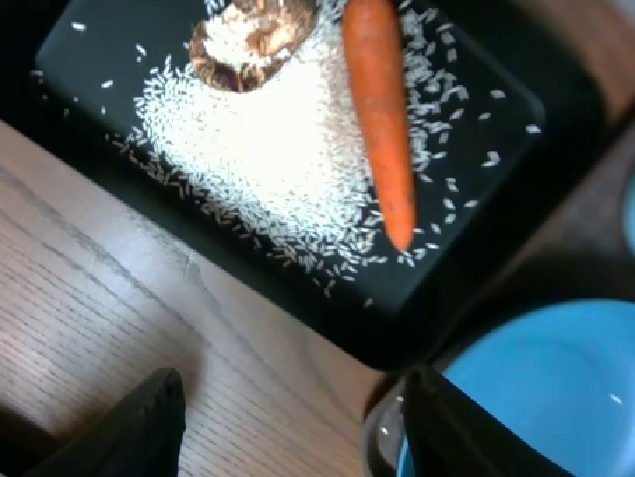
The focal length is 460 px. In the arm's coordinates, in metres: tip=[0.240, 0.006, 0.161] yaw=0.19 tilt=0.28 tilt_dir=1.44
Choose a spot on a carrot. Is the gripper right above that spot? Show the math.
Carrot: pixel (372, 44)
Where the gripper would land: (266, 229)
Gap right in the picture ≈ 0.050 m
Gap up in the picture ≈ 0.097 m
Picture right, in the arm's axes = (cos(yaw), sin(yaw)) = (cos(0.19), sin(0.19)) = (0.982, 0.189)
Picture up, in the arm's axes = (-sin(yaw), cos(yaw)) = (-0.189, 0.982)
Move = gap right × picture right + gap up × picture up = 0.050 × (0.982, 0.189) + 0.097 × (-0.189, 0.982) = (0.031, 0.105) m
Target = tip + move = (0.240, 0.006) + (0.031, 0.105) = (0.271, 0.111) m
Distance to move = √(0.031² + 0.105²) = 0.109 m
Lined up (within 0.02 m)? 0.109 ≥ 0.02, so no
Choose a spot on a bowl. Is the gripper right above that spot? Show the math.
Bowl: pixel (593, 374)
Where the gripper would land: (266, 229)
Gap right in the picture ≈ 0.215 m
Gap up in the picture ≈ -0.098 m
Picture right, in the arm's axes = (cos(yaw), sin(yaw)) = (cos(0.19), sin(0.19)) = (0.982, 0.189)
Picture up, in the arm's axes = (-sin(yaw), cos(yaw)) = (-0.189, 0.982)
Move = gap right × picture right + gap up × picture up = 0.215 × (0.982, 0.189) + (-0.098) × (-0.189, 0.982) = (0.230, -0.056) m
Target = tip + move = (0.240, 0.006) + (0.230, -0.056) = (0.470, -0.050) m
Distance to move = √(0.230² + (-0.056)²) = 0.237 m
Lined up (within 0.02 m)? 0.237 ≥ 0.02, so no
